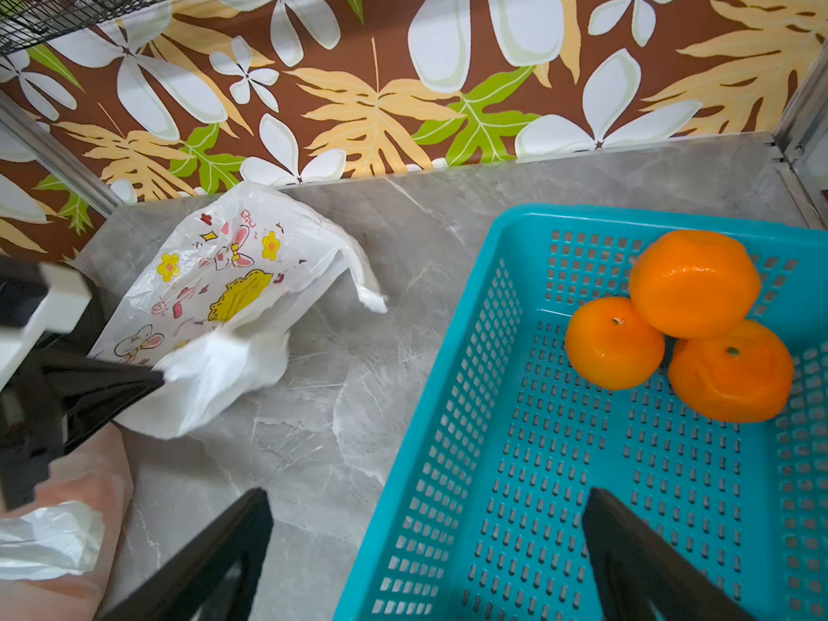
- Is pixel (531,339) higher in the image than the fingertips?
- Yes
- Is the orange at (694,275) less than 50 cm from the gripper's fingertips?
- Yes
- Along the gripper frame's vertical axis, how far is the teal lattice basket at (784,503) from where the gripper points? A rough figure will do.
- Down by 0.13 m
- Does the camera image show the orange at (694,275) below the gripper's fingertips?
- No
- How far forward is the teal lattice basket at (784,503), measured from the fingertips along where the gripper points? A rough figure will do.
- Roughly 0.10 m
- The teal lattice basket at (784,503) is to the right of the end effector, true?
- Yes
